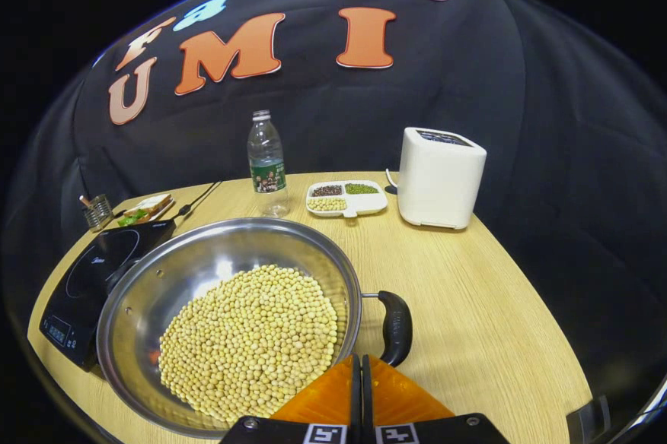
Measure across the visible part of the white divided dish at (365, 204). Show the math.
True span ≈ 15.8 cm
Edge pixels: (306, 198), (386, 198)
Span in pixels = 386 - 306 = 80 px
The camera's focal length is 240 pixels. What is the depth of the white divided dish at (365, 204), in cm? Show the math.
Depth = focal length * true span / span in pixels = 240 * 15.8 / 80 = 47.4 cm
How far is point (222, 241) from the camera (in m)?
0.280
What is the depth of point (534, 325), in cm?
22.8
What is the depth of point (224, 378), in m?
0.174
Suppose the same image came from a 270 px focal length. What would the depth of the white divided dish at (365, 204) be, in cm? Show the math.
Depth = focal length * true span / span in pixels = 270 * 15.8 / 80 = 53.3 cm
